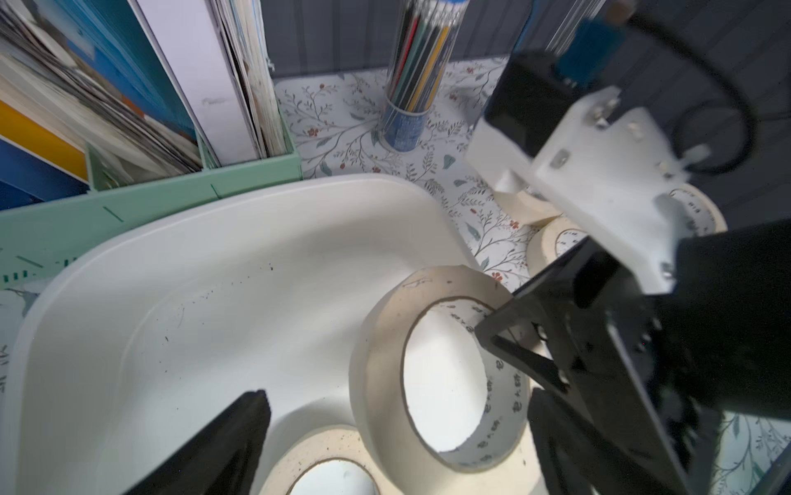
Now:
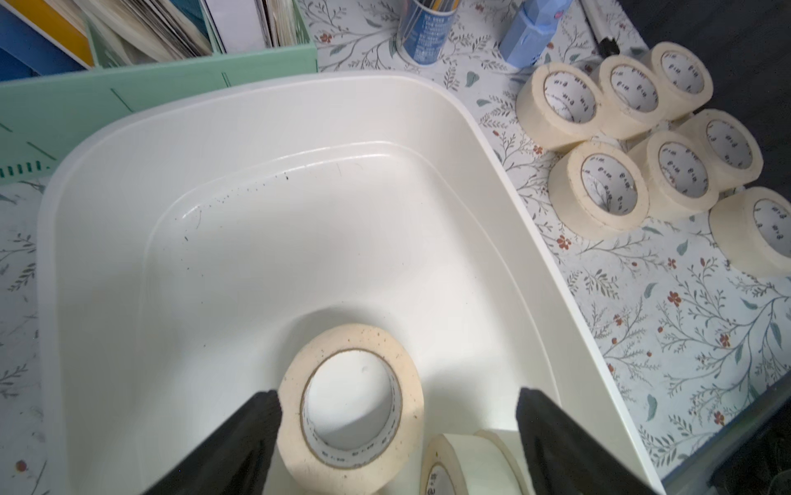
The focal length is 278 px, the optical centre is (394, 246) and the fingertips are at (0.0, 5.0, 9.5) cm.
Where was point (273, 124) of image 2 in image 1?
[258, 226]
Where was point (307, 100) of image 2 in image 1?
[290, 204]
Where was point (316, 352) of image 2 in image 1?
[293, 465]
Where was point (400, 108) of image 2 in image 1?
[378, 203]
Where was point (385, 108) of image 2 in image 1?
[365, 203]
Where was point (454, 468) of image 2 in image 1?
out of view
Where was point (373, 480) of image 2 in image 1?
out of view
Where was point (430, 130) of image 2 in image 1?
[408, 220]
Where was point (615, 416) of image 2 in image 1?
out of view
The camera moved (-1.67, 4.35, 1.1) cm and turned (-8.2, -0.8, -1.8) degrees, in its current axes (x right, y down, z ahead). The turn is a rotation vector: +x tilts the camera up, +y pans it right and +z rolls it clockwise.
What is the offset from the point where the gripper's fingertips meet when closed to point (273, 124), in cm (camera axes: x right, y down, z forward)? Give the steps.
Same point in image 1: (258, 226)
Lens distortion: small, but non-square pixels can throw off triangulation
Estimated depth ~ 25.4 cm
Right of the camera ~ -11.1 cm
Down from the camera ~ -10.5 cm
Offset = (right, down, depth) - fingertips = (-11.1, -10.5, 25.4) - (0.0, 5.0, 9.5) = (-11.1, -15.5, 15.9) cm
Between the fingers? no
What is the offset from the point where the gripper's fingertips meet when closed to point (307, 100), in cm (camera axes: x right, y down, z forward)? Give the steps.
Same point in image 1: (290, 204)
Lens distortion: small, but non-square pixels can throw off triangulation
Estimated depth ~ 24.8 cm
Right of the camera ~ -7.8 cm
Down from the camera ~ -12.2 cm
Offset = (right, down, depth) - fingertips = (-7.8, -12.2, 24.8) - (0.0, 5.0, 9.5) = (-7.8, -17.2, 15.3) cm
Between the fingers? no
